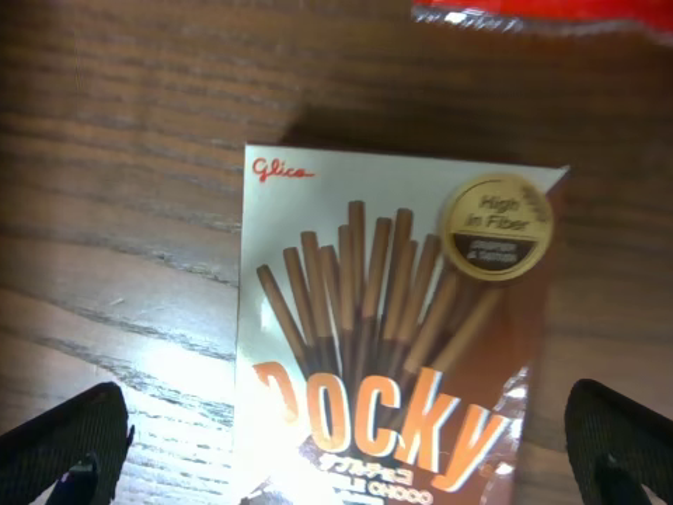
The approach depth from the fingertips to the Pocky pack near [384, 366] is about 22 millimeters.
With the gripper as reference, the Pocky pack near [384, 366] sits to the right.
